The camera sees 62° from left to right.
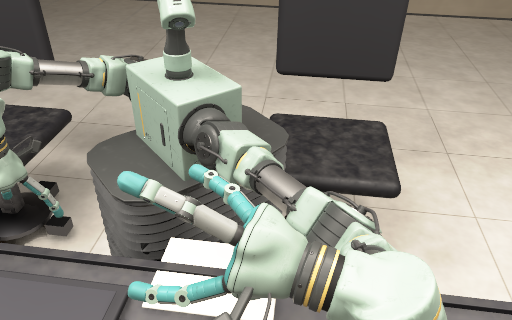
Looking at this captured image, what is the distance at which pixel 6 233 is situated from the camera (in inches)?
73.52

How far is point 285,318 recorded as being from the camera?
760 millimetres

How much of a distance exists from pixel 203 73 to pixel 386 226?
1400 millimetres

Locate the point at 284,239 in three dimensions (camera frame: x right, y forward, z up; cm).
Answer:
(2.5, 37.2, -7.0)

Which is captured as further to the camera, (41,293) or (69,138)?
(69,138)

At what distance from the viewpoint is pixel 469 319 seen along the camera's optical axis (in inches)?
30.14

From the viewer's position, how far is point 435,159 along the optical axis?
257.5cm

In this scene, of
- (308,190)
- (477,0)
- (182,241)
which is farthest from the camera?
(477,0)

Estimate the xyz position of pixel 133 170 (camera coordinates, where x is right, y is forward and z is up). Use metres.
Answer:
(-0.300, 1.040, -0.026)

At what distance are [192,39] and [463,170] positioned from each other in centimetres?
292.2

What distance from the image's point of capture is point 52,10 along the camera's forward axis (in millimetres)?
5120

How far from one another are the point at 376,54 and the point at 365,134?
0.323 metres

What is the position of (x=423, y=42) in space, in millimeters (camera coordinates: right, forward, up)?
(1730, 4386, 1213)

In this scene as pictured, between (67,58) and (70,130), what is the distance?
1.368 metres

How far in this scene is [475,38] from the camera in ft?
14.852

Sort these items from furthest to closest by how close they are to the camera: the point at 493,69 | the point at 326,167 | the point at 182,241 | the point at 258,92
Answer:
the point at 493,69 > the point at 258,92 > the point at 326,167 > the point at 182,241

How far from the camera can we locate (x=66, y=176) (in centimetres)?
236.5

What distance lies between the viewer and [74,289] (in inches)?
30.66

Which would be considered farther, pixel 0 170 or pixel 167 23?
pixel 167 23

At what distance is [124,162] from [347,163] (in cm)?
84.5

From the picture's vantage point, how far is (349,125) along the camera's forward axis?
182.1cm

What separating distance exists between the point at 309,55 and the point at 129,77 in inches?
33.31

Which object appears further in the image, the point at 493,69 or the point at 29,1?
the point at 493,69
